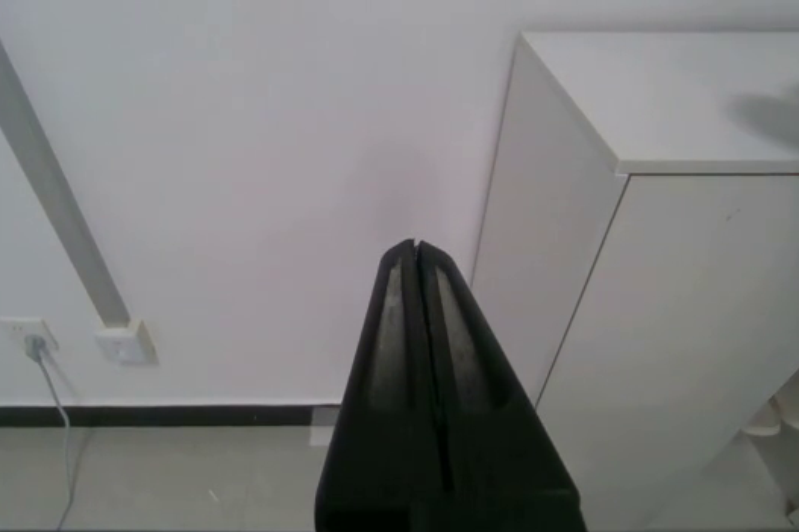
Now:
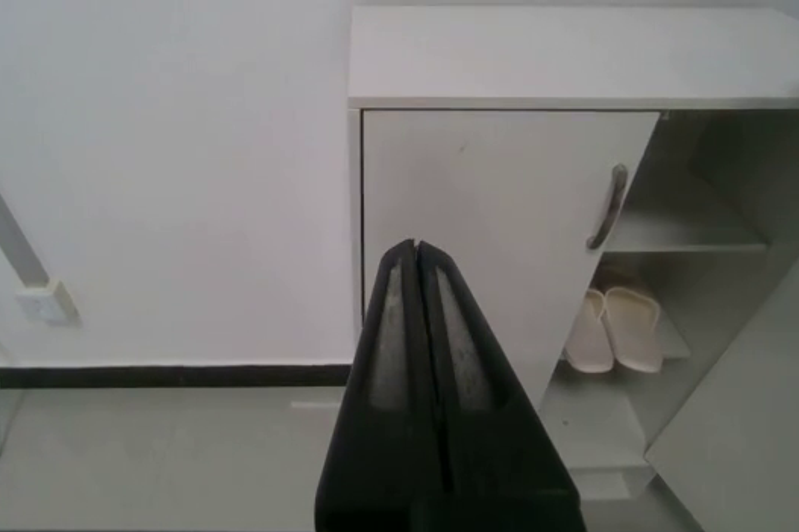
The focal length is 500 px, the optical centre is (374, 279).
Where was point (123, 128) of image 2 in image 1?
[235, 162]
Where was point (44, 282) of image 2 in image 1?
[125, 322]
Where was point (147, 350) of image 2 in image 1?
[226, 389]
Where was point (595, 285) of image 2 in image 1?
hidden
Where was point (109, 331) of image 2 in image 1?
[188, 370]
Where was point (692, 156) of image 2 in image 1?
out of view
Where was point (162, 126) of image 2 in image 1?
[279, 160]
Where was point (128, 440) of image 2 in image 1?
[206, 485]
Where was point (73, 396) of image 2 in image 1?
[143, 435]
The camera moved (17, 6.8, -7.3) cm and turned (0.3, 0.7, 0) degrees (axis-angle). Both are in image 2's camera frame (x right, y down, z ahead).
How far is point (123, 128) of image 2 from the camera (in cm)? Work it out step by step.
In image 1: (235, 162)
Lens distortion: small
With the camera's turn undone = (235, 162) rotated by (-0.3, -0.7, 0) degrees = (229, 164)
Parallax in x = 229 - 123 = 106 px
Pixels from centre = 229 - 374 = -145 px
Depth = (focal length * move right - pixels from centre * move ahead) / parallax = (500 * 17 - (-145) * (-7.3)) / 106 = (8500 - 1058.5) / 106 = 7441.5 / 106 = 70.2 cm
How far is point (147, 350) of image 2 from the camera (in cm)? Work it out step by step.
In image 1: (226, 389)
Lens distortion: small
With the camera's turn undone = (226, 389) rotated by (-0.3, -0.7, 0) degrees = (219, 392)
Parallax in x = 219 - 147 = 72 px
Pixels from centre = 219 - 374 = -155 px
Depth = (focal length * move right - pixels from centre * move ahead) / parallax = (500 * 17 - (-155) * (-7.3)) / 72 = (8500 - 1131.5) / 72 = 7368.5 / 72 = 102.3 cm
